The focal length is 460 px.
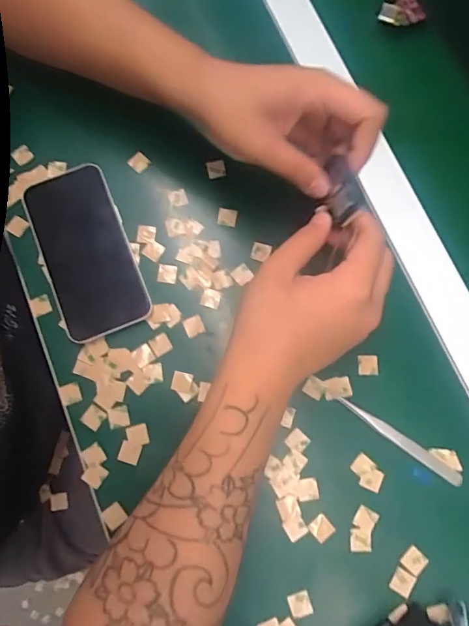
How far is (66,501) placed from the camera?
44.2 centimetres

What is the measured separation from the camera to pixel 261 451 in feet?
0.954

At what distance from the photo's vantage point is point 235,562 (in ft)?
0.933

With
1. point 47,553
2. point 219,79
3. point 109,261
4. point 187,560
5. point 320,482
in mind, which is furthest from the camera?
point 47,553

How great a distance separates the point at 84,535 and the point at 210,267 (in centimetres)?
28.4

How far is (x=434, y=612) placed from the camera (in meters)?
0.327

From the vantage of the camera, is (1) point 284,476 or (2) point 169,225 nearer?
(1) point 284,476

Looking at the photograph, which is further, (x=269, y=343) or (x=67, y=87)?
(x=67, y=87)

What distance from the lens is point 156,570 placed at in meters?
0.267

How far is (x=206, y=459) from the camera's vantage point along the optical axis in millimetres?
282

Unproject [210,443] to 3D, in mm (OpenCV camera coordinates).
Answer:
(-15, 80, 283)

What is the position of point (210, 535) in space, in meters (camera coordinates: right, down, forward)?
(-0.014, 0.133, 0.274)

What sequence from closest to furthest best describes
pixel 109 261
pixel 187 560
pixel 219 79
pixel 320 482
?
pixel 187 560 < pixel 219 79 < pixel 320 482 < pixel 109 261

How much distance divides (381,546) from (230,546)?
0.423 ft

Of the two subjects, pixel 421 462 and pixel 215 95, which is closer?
pixel 215 95

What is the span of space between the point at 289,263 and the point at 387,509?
0.201 meters

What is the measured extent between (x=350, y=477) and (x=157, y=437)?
15.1cm

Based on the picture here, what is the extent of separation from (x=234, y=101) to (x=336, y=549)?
0.324 meters

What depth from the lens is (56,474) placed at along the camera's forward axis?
449 millimetres

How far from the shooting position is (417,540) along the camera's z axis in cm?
34.0

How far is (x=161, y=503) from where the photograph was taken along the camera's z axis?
0.284 metres

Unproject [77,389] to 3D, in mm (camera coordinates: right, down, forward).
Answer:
(-126, 61, 368)

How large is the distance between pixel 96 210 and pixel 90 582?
10.96 inches
